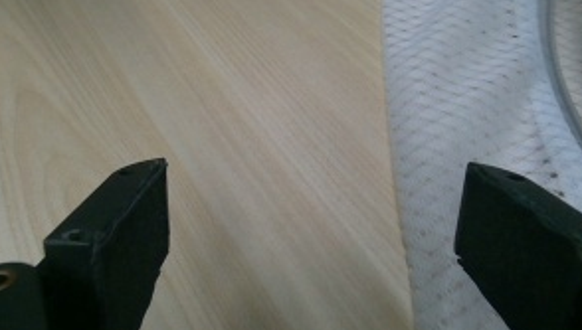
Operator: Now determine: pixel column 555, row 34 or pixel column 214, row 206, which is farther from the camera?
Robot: Pixel column 555, row 34.
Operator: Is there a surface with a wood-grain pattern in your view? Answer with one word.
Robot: Yes
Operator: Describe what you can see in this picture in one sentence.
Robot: Two dark gripper fingers reach in from the lower corners over a light wood-grain surface, with a whitish, mesh-patterned material and part of a grey curved strip or tube on the right.
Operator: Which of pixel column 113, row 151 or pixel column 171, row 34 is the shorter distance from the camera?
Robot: Pixel column 113, row 151.
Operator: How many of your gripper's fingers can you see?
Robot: Two fingers
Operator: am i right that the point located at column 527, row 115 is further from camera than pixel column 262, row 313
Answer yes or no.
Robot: Yes.
